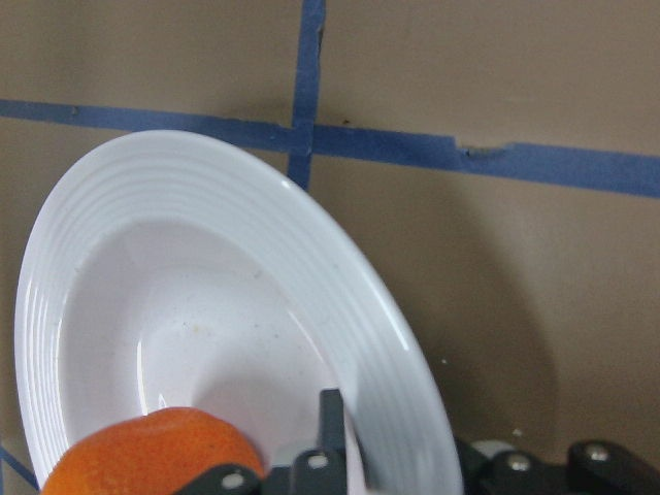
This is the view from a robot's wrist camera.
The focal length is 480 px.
Distance from camera: which is greater, the spot at pixel (636, 430) or the spot at pixel (186, 183)?
=> the spot at pixel (186, 183)
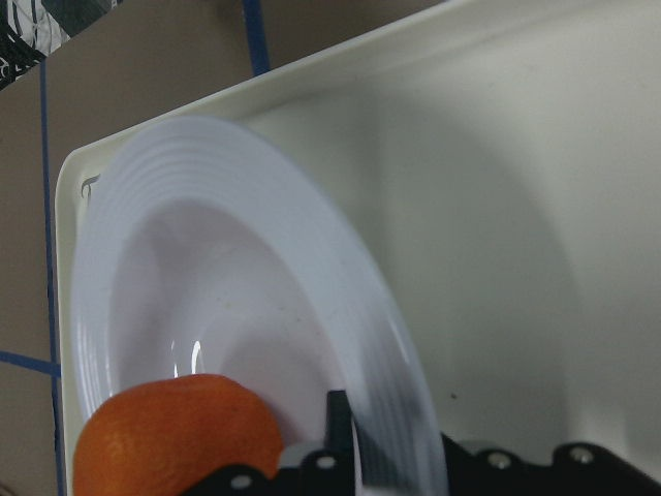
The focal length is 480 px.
Distance from camera: which is greater, the spot at pixel (16, 231) or the spot at pixel (182, 221)?
=> the spot at pixel (16, 231)
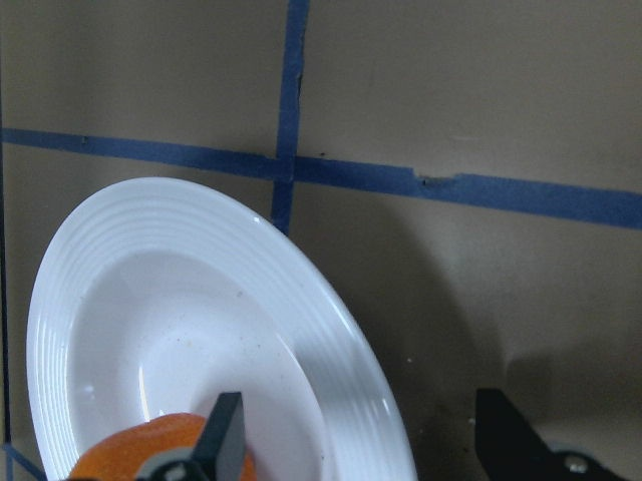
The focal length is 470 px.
Distance from camera: which is greater, the spot at pixel (349, 352) or the spot at pixel (226, 207)?
=> the spot at pixel (226, 207)
